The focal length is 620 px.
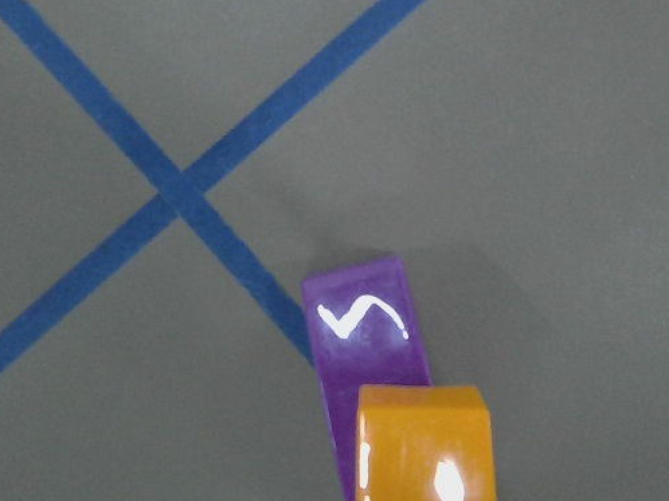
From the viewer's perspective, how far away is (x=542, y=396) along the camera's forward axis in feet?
0.66

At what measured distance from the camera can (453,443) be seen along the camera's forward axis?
0.461 ft

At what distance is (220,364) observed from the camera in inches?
8.15

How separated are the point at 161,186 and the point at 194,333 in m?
0.05

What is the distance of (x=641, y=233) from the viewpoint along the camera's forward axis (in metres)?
0.20

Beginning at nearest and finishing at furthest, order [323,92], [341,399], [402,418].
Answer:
[402,418], [341,399], [323,92]

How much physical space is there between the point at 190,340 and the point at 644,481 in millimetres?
157

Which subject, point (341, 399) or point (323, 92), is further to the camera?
point (323, 92)

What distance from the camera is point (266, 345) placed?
0.675 feet

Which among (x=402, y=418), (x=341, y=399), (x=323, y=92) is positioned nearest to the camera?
(x=402, y=418)

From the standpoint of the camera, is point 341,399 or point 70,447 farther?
point 70,447

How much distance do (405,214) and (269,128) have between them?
52 mm

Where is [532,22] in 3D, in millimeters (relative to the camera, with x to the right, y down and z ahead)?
(63, -73, 193)

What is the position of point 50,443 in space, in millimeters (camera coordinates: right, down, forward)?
(-93, 64, 212)

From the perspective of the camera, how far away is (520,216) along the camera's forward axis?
0.649ft

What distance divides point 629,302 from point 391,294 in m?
0.08

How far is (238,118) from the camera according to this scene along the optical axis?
20.1cm

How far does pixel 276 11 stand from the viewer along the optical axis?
0.650 feet

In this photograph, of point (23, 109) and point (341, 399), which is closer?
point (341, 399)

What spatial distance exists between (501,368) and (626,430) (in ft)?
0.15

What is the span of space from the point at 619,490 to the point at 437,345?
7.8cm

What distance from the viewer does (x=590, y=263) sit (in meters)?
0.20

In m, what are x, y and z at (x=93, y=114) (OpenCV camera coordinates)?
(-0.077, -0.044, 0.204)
